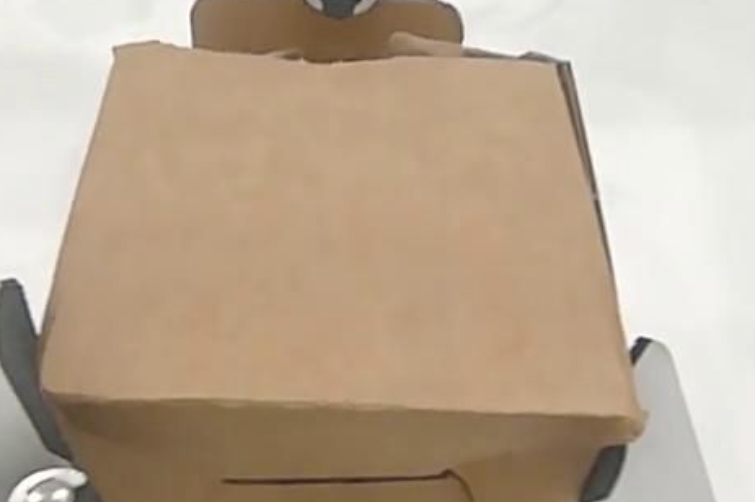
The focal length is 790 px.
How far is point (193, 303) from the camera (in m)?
0.111
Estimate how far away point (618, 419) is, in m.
0.106
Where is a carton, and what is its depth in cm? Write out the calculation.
Position in the image: (333, 253)
Edges: (45, 326), (627, 351)
Span in pixels = √((627 - 45)² + (351 - 326)²) = 583 px
Physical span ≈ 8.1 cm
Distance from the camera = focal length × physical span / span in pixels = 790 × 8.1 / 583 = 11.0 cm
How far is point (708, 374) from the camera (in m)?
0.229
